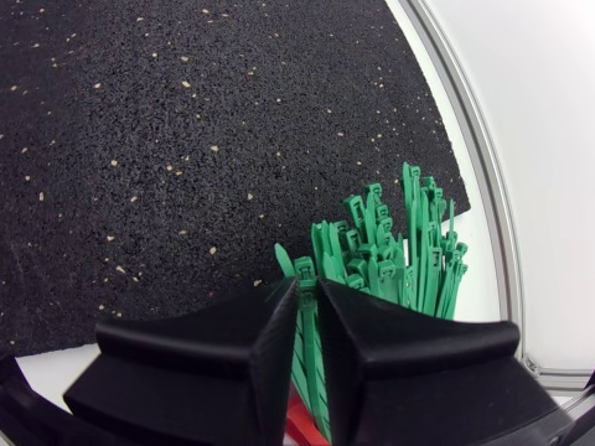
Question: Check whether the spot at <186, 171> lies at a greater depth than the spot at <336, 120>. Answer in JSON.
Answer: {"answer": false}

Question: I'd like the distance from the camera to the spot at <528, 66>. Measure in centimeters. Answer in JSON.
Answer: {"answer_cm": 28}

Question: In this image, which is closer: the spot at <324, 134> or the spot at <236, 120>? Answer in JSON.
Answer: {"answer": "spot at <236, 120>"}

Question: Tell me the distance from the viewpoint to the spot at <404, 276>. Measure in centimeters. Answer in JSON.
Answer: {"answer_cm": 13}

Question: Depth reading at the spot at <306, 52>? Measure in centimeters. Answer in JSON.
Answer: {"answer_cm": 24}

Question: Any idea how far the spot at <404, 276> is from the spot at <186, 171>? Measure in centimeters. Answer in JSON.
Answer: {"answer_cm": 15}

